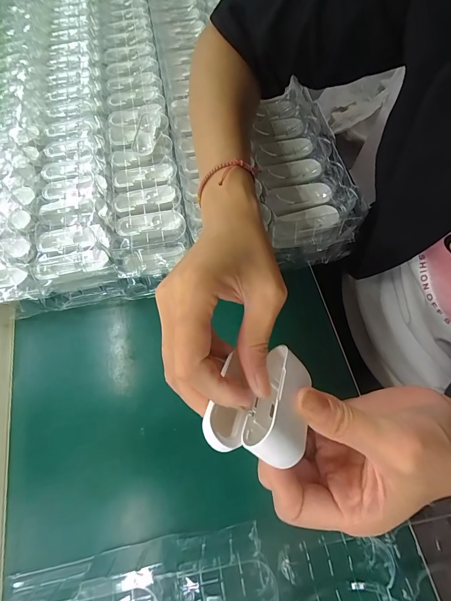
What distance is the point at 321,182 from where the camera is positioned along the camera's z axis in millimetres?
308

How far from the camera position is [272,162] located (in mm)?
320

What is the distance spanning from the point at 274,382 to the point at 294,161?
0.780 feet

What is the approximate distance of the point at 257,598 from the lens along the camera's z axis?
23.7cm

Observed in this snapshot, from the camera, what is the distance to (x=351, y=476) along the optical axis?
7.54 inches

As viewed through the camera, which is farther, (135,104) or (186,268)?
(135,104)

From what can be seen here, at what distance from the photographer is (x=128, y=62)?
37.0 cm

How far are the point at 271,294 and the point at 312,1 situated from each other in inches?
8.51

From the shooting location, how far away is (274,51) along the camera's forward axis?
0.23 meters

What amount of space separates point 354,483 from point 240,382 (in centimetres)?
8.1

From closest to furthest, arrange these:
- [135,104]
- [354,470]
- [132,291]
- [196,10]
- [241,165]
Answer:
1. [354,470]
2. [241,165]
3. [132,291]
4. [135,104]
5. [196,10]

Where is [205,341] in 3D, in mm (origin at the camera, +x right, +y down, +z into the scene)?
(-10, 19, 159)

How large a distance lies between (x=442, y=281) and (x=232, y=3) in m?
0.30

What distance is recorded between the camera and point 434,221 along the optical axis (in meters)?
0.23

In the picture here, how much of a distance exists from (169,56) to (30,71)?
17.4cm

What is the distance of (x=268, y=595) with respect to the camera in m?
0.24

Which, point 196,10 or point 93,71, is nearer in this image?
point 93,71

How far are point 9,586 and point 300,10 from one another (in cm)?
47.1

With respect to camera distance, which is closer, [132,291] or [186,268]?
[186,268]

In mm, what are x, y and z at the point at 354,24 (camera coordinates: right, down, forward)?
(90, -194, 199)

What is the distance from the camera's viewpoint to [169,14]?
1.324 ft

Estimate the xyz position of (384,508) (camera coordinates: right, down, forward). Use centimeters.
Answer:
(8.2, 10.6, 17.8)

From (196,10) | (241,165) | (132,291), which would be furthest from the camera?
(196,10)
